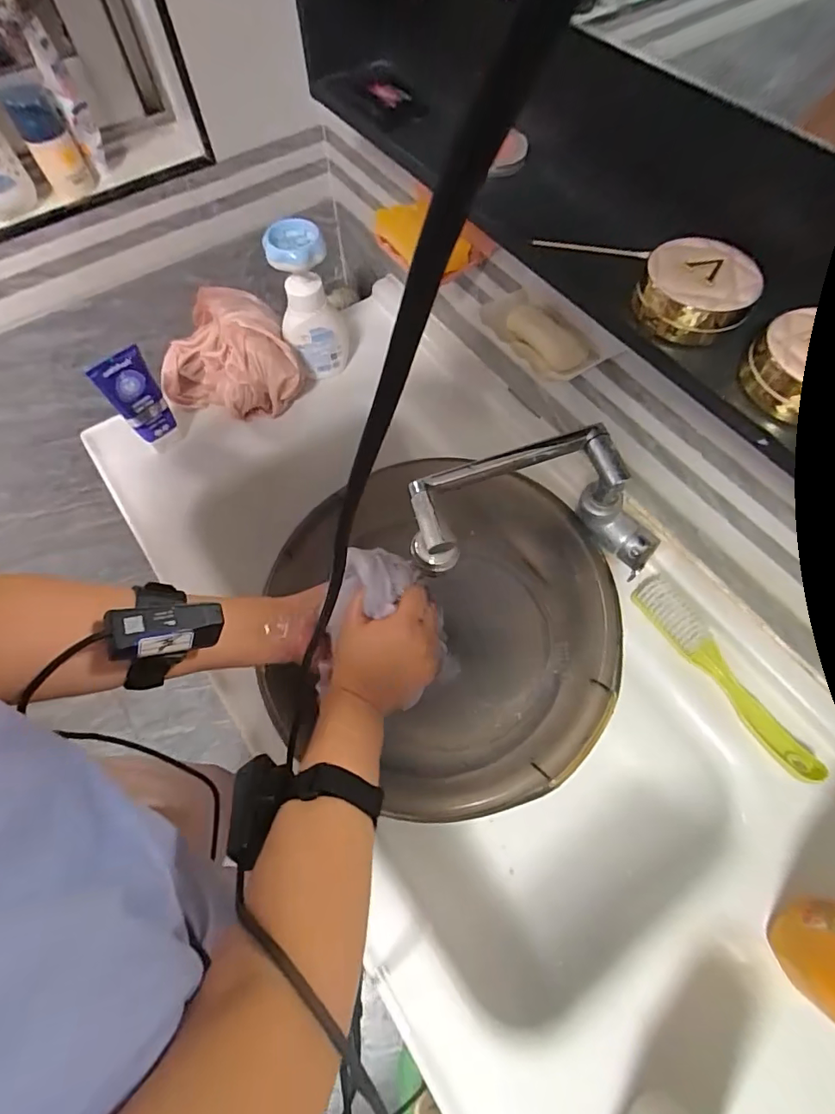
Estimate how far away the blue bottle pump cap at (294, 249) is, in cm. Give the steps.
Opposite edges: (261, 245), (325, 245)
Real size across the view ≈ 7.4 cm
Apparent size = 325 − 261 = 64 px
Focal length ≈ 500 px
Distance = focal length × real size / apparent size = 500 × 7.4 / 64 = 57.8 cm
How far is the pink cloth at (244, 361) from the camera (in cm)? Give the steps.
Opposite edges: (160, 377), (312, 377)
Real size across the view ≈ 20.0 cm
Apparent size = 312 − 160 = 152 px
Distance = focal length × real size / apparent size = 500 × 20.0 / 152 = 65.8 cm
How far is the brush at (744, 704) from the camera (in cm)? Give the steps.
Opposite edges: (642, 580), (821, 781)
Real size across the view ≈ 27.8 cm
Apparent size = √((821 − 642)² + (781 − 580)²) = 269 px
Distance = focal length × real size / apparent size = 500 × 27.8 / 269 = 51.7 cm
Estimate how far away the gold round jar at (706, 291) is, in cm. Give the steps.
Opposite edges: (634, 291), (763, 291)
Real size across the view ≈ 8.7 cm
Apparent size = 763 − 634 = 129 px
Distance = focal length × real size / apparent size = 500 × 8.7 / 129 = 33.7 cm
